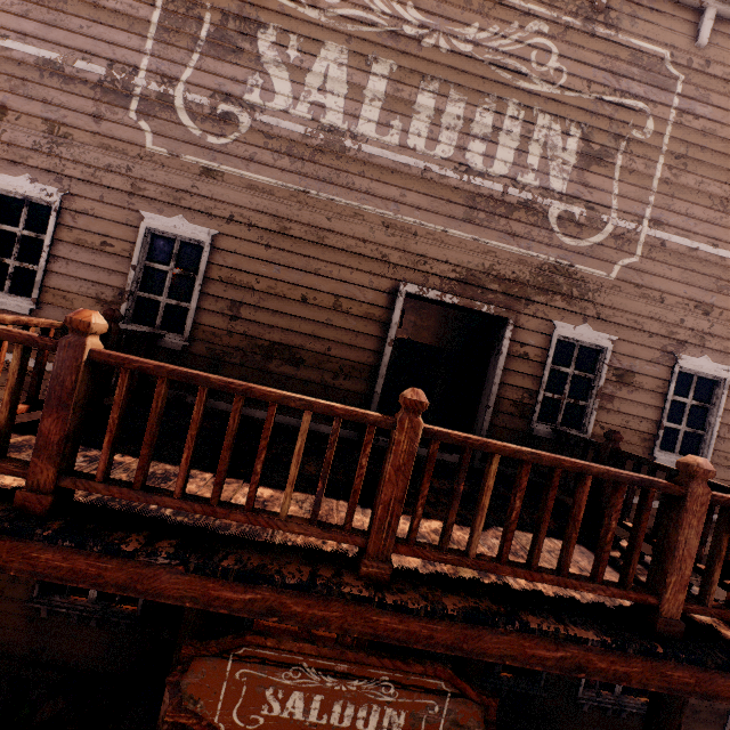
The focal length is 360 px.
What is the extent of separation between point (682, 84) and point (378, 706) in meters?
8.48

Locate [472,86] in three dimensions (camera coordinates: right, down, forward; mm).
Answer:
(1552, -4014, 5254)

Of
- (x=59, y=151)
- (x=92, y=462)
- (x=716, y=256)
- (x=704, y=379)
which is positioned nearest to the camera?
(x=92, y=462)

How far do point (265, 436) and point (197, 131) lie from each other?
493 cm

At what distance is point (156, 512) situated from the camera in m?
2.25

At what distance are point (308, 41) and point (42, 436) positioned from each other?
5.86m

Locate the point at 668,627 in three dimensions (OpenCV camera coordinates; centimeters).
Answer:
(187, 162, 225)

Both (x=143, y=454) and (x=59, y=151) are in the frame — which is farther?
(x=59, y=151)

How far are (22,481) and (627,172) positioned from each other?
25.4 feet

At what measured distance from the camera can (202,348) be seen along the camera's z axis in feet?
16.6

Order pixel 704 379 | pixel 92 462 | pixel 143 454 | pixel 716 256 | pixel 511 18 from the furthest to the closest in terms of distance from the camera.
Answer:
pixel 704 379 > pixel 716 256 > pixel 511 18 > pixel 92 462 > pixel 143 454

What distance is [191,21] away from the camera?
4949 millimetres

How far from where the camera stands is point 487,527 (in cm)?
335

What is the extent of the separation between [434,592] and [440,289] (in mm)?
4039

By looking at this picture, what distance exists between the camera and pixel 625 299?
5508 millimetres

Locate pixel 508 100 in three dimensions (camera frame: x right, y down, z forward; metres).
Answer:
(2.08, -3.84, 5.31)

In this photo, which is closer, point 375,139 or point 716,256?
point 375,139

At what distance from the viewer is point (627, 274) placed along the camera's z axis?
5.51m

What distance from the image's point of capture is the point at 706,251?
18.3 feet

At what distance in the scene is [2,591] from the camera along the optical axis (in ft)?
16.2

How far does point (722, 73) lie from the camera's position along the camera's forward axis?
5547 mm

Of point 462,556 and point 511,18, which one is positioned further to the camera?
point 511,18

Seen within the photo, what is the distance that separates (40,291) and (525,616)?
6417 mm
